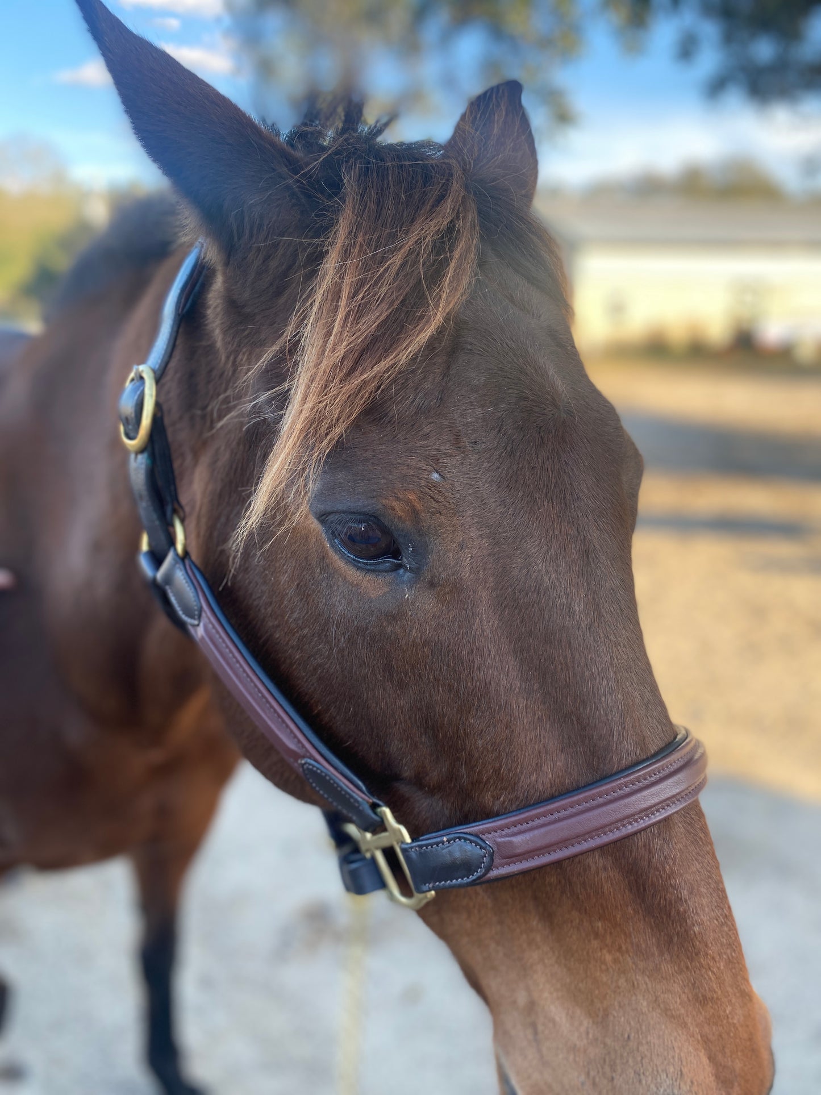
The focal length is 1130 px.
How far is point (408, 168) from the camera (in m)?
0.669
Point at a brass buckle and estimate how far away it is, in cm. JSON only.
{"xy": [381, 861], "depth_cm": 67.5}
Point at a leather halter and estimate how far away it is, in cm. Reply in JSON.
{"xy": [311, 752], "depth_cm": 65.9}
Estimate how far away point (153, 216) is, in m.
0.943
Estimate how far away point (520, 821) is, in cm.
60.3
